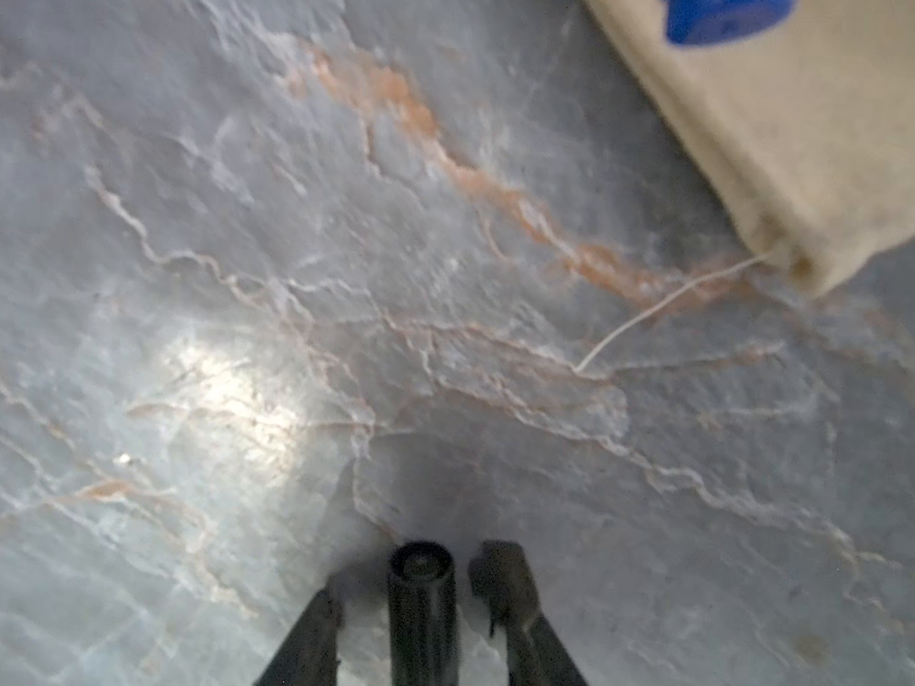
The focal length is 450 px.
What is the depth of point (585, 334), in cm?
8.3
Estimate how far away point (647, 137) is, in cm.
7.6
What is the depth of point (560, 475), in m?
0.089
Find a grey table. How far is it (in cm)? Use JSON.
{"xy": [82, 283], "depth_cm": 8.1}
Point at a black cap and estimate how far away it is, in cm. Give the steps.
Pixel: (423, 653)
Edges: (390, 645), (460, 642)
Size in the image = √((460 - 390)² + (645 - 642)²) = 70 px
True size ≈ 1.3 cm
Depth = focal length × true size / size in the image = 450 × 1.3 / 70 = 8.4 cm
